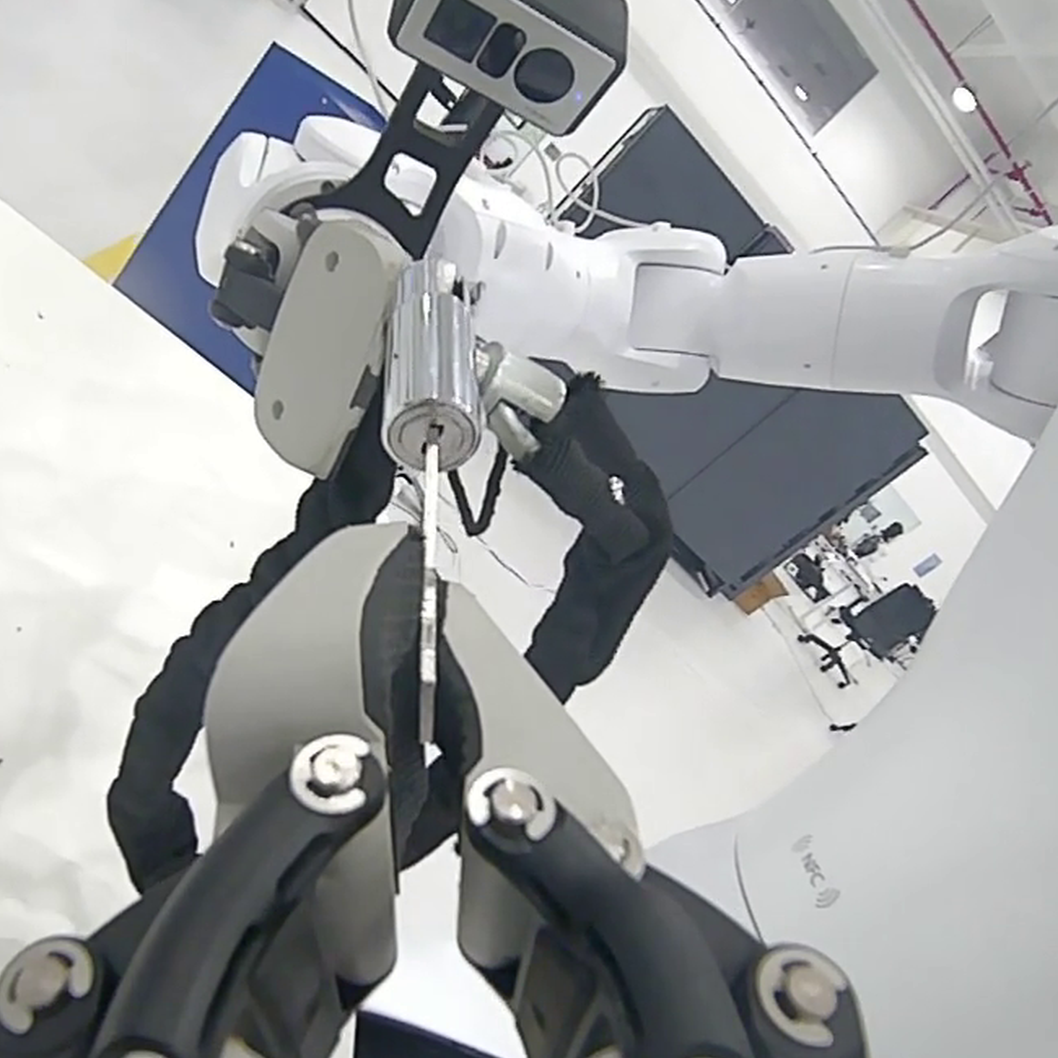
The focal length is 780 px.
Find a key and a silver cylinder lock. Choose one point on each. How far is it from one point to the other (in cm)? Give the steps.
Key: pixel (430, 643), depth ≈ 11.8 cm
Silver cylinder lock: pixel (427, 371), depth ≈ 14.8 cm
Difference in the image plane ≈ 5.0 cm
Depth difference = 14.8 − 11.8 = 3.0 cm
Straight-line distance = √(difference in the image plane² + depth difference²) = √(5.0² + 3.0²) = 5.8 cm
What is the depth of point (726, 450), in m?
4.25
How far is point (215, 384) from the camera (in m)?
0.73
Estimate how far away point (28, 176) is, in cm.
216.9
